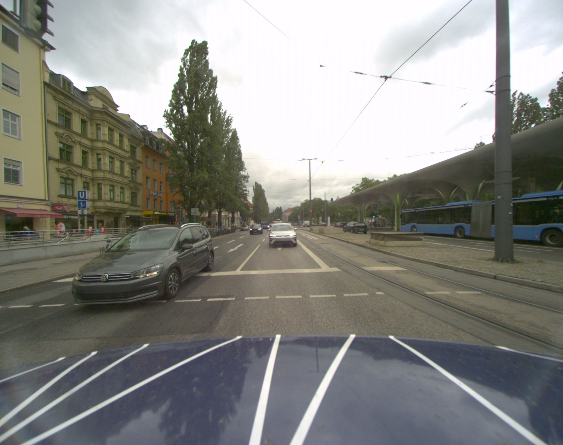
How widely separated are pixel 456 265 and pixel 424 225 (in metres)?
17.1

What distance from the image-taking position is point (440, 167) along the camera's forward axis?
1959 cm

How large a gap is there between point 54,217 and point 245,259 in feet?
62.3

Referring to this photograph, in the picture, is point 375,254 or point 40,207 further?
point 40,207

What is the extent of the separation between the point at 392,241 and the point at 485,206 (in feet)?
28.6

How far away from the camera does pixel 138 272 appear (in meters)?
4.22

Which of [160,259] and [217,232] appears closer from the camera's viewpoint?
[160,259]

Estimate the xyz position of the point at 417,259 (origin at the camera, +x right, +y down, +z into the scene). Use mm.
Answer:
(5308, 1443, 8678)

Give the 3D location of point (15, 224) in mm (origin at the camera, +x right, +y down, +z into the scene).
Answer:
(-20655, 200, 16850)

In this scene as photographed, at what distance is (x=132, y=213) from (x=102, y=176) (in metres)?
7.28

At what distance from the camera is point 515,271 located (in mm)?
6500

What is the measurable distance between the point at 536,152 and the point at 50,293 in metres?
25.8

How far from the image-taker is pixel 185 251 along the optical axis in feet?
17.6

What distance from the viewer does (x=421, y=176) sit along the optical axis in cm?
2261

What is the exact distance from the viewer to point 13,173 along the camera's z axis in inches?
670

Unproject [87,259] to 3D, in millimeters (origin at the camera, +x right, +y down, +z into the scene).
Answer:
(-10154, 1930, 11374)

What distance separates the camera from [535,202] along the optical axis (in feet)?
42.0

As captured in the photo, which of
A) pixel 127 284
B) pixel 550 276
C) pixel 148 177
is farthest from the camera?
pixel 148 177

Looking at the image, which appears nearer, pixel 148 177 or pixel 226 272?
pixel 226 272

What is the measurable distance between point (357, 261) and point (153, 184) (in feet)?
121

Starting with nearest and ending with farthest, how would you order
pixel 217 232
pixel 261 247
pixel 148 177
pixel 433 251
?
pixel 433 251 < pixel 261 247 < pixel 217 232 < pixel 148 177

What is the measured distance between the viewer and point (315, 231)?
3331cm

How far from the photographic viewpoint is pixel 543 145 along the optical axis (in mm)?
13677
